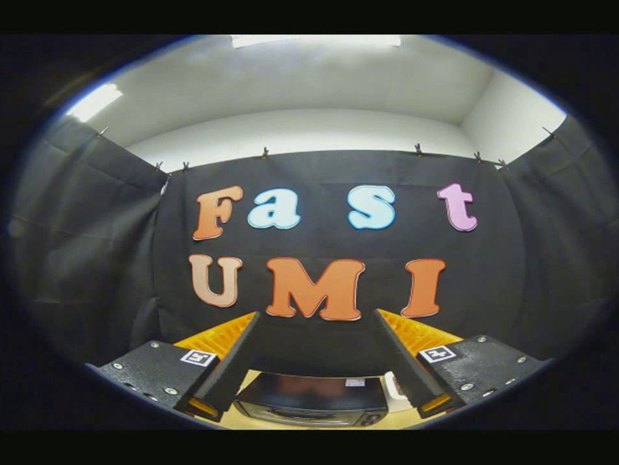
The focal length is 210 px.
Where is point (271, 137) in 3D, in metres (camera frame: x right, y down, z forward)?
(-0.417, -1.184, 2.072)

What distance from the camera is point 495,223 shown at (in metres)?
0.78

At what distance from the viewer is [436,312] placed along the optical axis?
2.396ft

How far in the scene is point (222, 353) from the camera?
0.08 m

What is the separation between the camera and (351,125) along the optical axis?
6.841 feet

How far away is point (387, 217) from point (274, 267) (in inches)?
21.36

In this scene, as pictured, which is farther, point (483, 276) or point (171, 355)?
point (483, 276)

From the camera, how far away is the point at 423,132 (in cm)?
204.2

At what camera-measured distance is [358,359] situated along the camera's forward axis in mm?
709

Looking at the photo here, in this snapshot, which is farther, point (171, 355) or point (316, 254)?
point (316, 254)

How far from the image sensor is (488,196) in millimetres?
814

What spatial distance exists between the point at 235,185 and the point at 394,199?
0.78 meters

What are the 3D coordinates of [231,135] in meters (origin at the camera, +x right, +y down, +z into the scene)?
(-0.922, -1.301, 2.120)

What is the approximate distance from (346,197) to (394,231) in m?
0.27

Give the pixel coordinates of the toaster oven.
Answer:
(311,401)

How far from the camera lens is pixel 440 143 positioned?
1.99 metres

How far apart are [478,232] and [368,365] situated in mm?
870

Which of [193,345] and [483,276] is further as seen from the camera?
[483,276]
